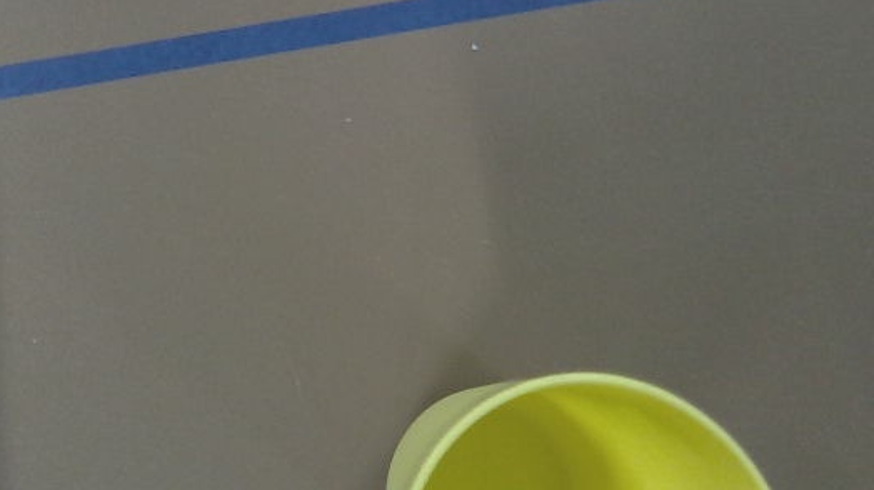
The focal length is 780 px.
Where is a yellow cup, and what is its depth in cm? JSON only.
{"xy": [576, 457], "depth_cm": 21.1}
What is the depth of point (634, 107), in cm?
23.3
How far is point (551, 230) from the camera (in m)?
0.228
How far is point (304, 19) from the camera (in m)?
0.233
